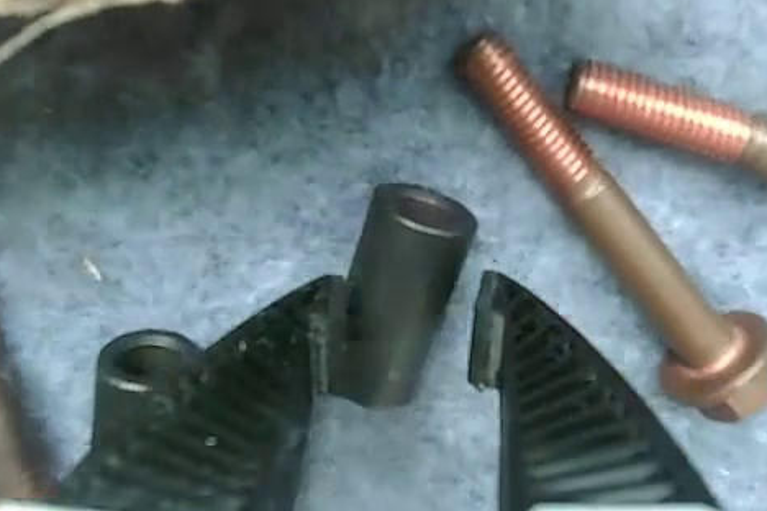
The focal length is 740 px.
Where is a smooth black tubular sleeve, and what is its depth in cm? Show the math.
Position in the image: (415, 239)
Endpoints: (360, 403), (431, 190)
Apparent span = √((431 − 360)² + (403 − 190)²) = 225 px
Actual span ≈ 3.6 cm
Depth = focal length × actual span ÷ apparent span = 740 × 3.6 ÷ 225 = 11.8 cm
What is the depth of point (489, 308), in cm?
11.5
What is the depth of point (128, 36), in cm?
12.4
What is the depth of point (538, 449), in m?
0.086
